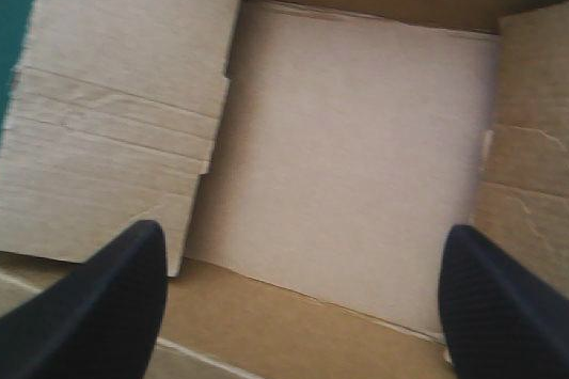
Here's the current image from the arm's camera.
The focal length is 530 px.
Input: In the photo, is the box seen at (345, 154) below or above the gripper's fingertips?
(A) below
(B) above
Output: B
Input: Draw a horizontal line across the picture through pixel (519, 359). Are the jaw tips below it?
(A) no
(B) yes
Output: A
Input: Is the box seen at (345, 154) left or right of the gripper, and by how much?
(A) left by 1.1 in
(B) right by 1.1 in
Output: B
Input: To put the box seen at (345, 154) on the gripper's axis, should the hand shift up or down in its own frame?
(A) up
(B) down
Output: B
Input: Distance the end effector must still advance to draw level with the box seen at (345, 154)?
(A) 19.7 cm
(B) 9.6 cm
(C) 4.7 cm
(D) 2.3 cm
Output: A
